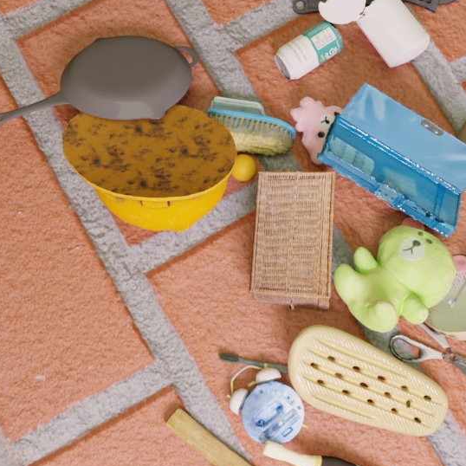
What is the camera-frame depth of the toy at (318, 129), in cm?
121.0
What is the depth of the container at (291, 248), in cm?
114.8
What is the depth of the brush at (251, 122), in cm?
121.0
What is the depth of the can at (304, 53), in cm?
123.2
